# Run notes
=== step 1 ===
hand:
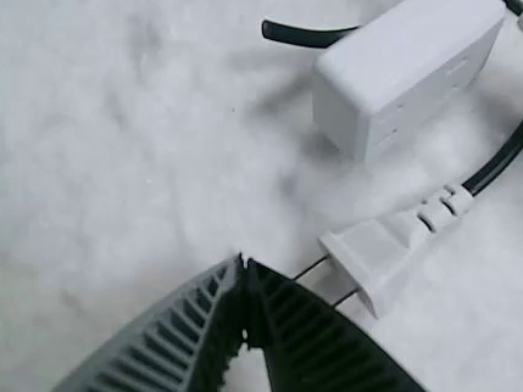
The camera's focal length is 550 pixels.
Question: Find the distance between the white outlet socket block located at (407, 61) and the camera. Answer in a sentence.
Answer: The white outlet socket block located at (407, 61) lies at roughly 10.8 cm from the camera.

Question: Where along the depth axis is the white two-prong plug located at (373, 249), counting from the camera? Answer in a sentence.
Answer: The distance between the lens and the white two-prong plug located at (373, 249) is 12.4 cm.

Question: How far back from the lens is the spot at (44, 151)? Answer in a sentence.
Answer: Looking through the camera, the spot at (44, 151) is about 14.7 cm away.

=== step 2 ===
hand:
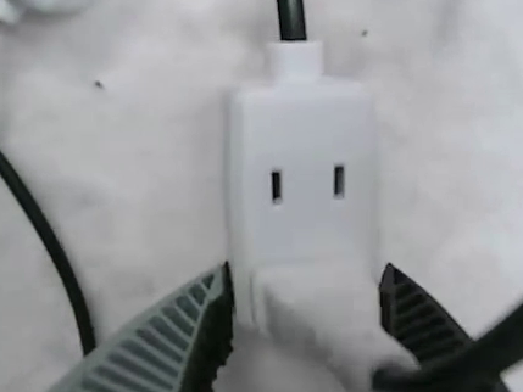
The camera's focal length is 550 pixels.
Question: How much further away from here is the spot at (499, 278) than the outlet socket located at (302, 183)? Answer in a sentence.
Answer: Compared with the outlet socket located at (302, 183), the spot at (499, 278) is farther from the lens by 2.1 cm.

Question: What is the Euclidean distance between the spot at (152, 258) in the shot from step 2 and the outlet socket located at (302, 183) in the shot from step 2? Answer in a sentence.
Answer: The actual distance between the spot at (152, 258) in the shot from step 2 and the outlet socket located at (302, 183) in the shot from step 2 is close to 4.3 cm.

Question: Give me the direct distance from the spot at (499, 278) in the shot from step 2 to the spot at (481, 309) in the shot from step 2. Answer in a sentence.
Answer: In the real scene, the spot at (499, 278) in the shot from step 2 and the spot at (481, 309) in the shot from step 2 are separated by 0.9 cm, point to point.

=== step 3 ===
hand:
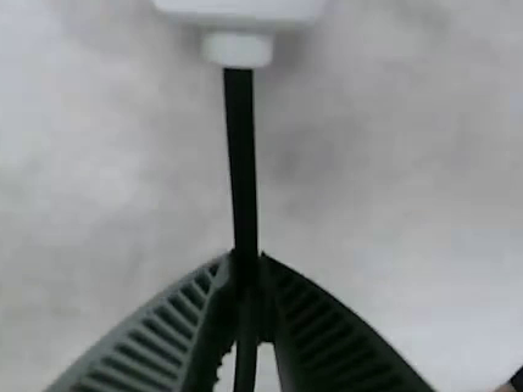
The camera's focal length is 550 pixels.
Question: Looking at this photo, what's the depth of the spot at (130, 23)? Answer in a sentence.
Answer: The depth of the spot at (130, 23) is 9.2 cm.

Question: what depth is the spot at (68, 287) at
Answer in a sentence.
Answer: In camera coordinates, the spot at (68, 287) has a depth of 13.9 cm.

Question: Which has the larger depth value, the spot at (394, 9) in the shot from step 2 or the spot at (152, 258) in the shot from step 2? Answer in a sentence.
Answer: Between the spot at (394, 9) in the shot from step 2 and the spot at (152, 258) in the shot from step 2, the one lying at greater depth is the spot at (152, 258) in the shot from step 2.

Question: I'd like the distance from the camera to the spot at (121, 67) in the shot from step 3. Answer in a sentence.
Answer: The camera depth at the spot at (121, 67) in the shot from step 3 is 9.8 cm.

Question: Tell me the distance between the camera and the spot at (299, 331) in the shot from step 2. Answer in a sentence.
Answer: The photo places the spot at (299, 331) in the shot from step 2 at a depth of 10.2 cm.

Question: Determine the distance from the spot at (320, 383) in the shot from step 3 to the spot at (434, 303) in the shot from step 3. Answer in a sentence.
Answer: The real-world distance between the spot at (320, 383) in the shot from step 3 and the spot at (434, 303) in the shot from step 3 is approximately 9.8 cm.

